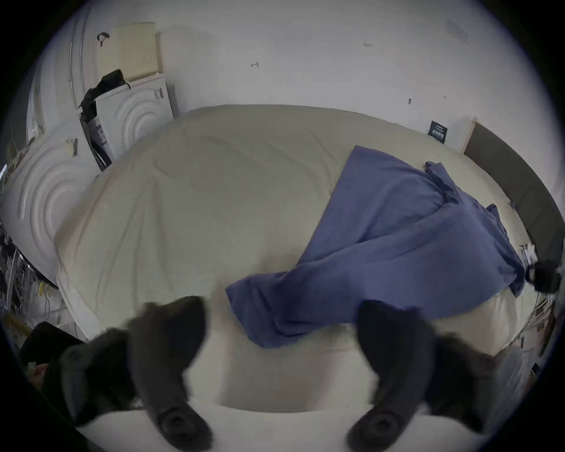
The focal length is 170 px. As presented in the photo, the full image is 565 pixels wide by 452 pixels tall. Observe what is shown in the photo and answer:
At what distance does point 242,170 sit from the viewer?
292 millimetres

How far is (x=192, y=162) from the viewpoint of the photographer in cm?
32.1

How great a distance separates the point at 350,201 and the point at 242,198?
0.161m

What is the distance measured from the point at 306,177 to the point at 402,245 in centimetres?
18.6

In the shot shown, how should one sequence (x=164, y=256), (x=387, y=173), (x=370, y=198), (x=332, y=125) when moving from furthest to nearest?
(x=332, y=125)
(x=387, y=173)
(x=370, y=198)
(x=164, y=256)

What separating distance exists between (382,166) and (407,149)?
11.33 inches

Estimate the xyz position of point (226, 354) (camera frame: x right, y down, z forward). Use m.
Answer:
(-0.055, 0.123, 0.124)

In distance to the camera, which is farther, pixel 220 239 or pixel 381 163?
pixel 381 163

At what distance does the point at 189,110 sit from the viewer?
0.906 metres

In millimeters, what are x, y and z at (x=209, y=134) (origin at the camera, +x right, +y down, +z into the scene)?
(-228, -288, 438)

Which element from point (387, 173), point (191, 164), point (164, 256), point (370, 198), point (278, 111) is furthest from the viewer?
point (278, 111)

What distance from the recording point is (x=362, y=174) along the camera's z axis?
275mm

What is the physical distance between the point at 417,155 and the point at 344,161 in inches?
13.45

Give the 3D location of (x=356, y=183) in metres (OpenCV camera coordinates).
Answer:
(0.124, -0.074, 0.260)

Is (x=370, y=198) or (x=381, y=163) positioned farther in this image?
(x=381, y=163)

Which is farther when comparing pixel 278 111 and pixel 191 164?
pixel 278 111

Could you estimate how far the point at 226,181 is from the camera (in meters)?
0.271

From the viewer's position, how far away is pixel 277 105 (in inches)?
31.09

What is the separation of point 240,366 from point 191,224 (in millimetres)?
190

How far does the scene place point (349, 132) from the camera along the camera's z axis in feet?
1.507

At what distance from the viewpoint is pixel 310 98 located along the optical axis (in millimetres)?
800

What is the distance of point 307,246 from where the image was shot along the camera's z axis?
19.3 centimetres

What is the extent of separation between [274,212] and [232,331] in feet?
0.513
